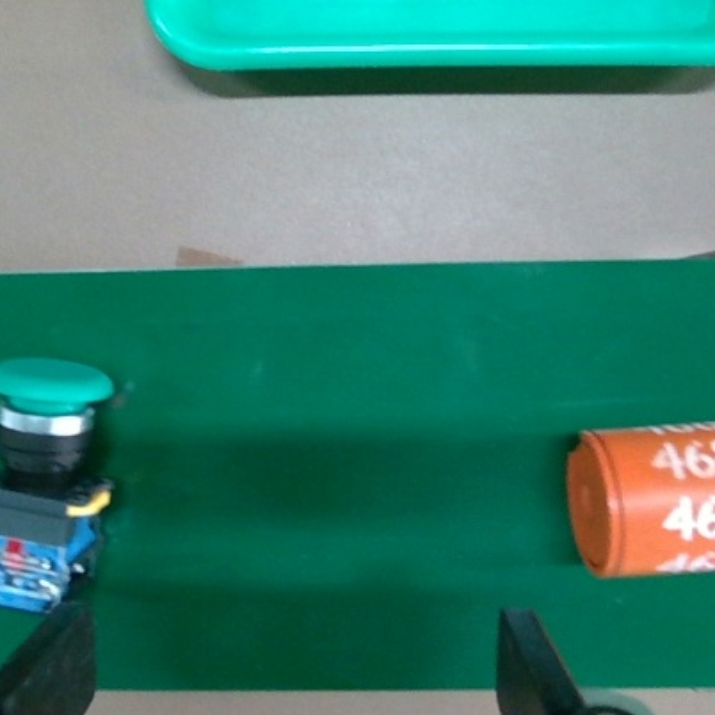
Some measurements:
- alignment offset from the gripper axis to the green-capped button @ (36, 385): Left: 89 millimeters, up: 50 millimeters.
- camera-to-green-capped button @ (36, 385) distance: 221 millimeters.
